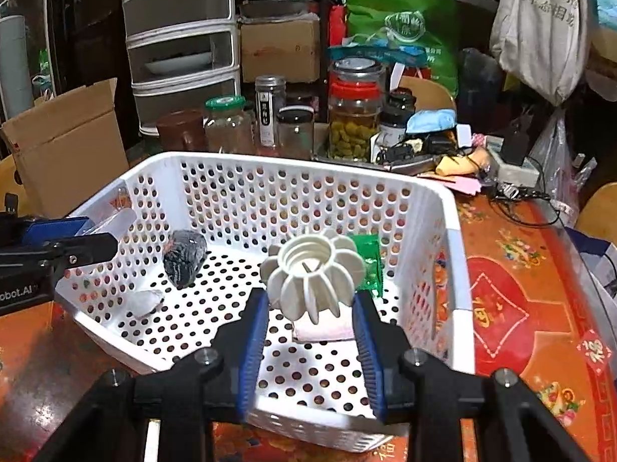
Question: Would the cream ribbed ball at 315,279 go between two walls 3cm apart? Yes or no?
Answer: no

Question: Camera distance of the cream ribbed ball at 315,279, in cm? Tell me briefly.
Answer: Approximately 11.4cm.

